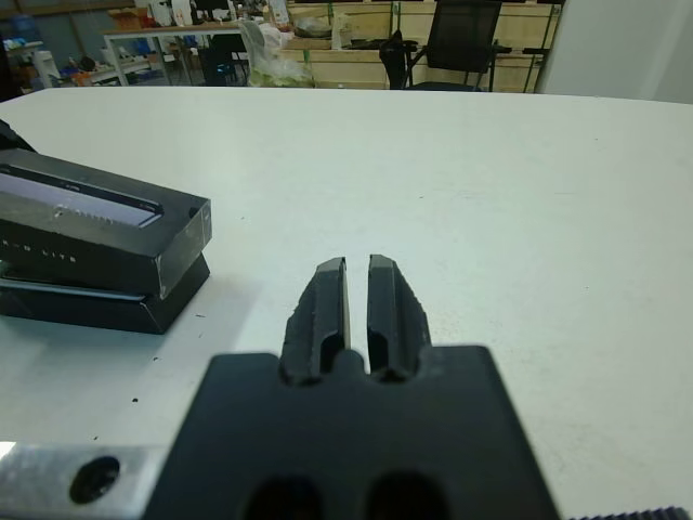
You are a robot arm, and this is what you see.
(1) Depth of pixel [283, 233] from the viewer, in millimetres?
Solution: approximately 228 millimetres
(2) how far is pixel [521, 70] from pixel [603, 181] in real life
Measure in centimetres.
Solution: approximately 255.5 centimetres
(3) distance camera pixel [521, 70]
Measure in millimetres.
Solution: approximately 2234 millimetres
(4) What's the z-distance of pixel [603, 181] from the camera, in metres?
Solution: approximately 0.283 metres
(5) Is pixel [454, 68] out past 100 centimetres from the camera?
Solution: yep
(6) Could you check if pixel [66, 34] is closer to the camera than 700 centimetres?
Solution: yep
